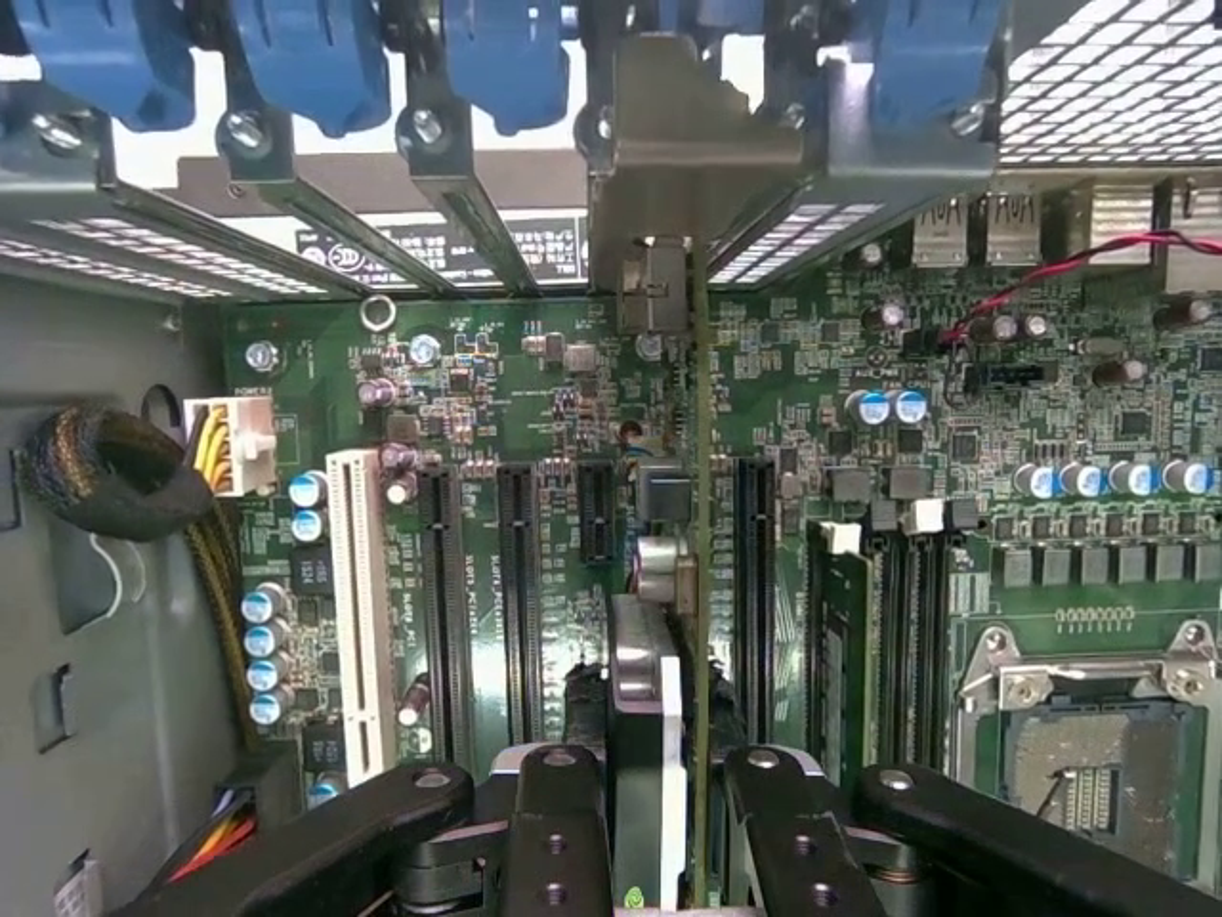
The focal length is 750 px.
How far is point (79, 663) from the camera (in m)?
0.148
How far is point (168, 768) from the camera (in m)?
0.174
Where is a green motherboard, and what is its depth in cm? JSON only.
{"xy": [476, 381], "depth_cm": 19.5}
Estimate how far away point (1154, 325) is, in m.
0.196
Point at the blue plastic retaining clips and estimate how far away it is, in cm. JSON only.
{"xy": [508, 58], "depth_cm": 7.3}
